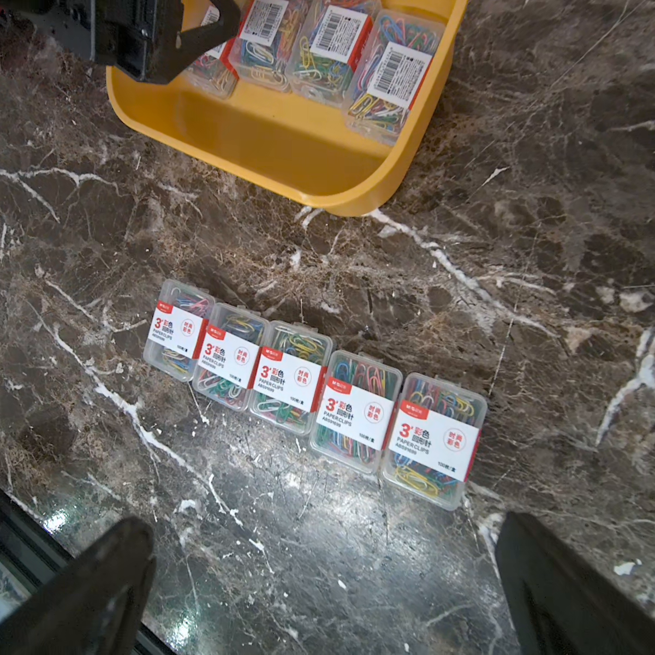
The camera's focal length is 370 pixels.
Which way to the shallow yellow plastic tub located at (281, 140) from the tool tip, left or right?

left

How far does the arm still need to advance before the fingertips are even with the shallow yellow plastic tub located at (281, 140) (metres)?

roughly 0.264 metres

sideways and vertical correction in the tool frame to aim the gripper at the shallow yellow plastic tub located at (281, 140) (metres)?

0.038 metres left / 0.081 metres up

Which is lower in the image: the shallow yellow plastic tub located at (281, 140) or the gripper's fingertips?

the gripper's fingertips

